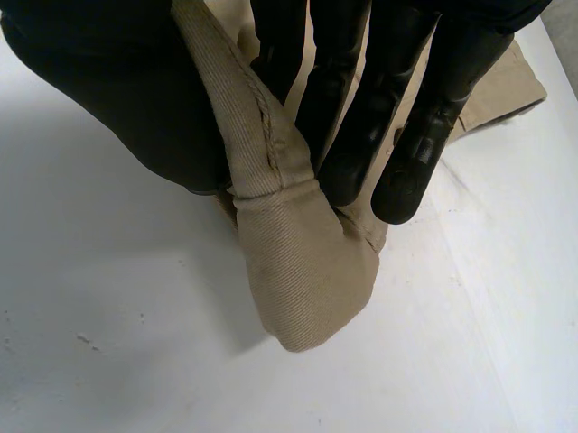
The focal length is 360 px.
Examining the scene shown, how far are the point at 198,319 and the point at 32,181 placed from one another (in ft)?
0.228

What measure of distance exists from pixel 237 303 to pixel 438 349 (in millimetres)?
123

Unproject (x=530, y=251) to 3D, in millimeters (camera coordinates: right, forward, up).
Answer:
(204, 294, -32)

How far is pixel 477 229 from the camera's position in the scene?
25.3 cm

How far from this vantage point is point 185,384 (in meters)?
0.117

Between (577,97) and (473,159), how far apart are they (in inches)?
18.46

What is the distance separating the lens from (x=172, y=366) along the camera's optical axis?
0.382ft

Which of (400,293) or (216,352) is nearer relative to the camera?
(216,352)

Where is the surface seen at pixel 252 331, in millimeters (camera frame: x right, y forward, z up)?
(-13, 135, -45)

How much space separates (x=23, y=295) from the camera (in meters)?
0.101

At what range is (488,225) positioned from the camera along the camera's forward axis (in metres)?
0.264

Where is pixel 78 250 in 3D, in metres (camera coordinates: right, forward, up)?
(-0.065, 0.111, -0.012)

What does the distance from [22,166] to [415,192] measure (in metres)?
0.123

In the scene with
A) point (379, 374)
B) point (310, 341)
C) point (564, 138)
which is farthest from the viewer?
point (564, 138)

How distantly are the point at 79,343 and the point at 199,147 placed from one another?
70 mm

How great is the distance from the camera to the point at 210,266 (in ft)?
0.437

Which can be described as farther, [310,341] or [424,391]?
[424,391]

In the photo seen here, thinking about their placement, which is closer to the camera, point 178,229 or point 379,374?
point 178,229

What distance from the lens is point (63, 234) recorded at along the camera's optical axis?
0.110 m

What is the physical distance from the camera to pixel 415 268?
0.201m

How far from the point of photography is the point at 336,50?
128 mm

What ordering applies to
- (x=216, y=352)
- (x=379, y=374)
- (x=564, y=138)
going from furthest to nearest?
(x=564, y=138), (x=379, y=374), (x=216, y=352)

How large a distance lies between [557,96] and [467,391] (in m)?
0.493
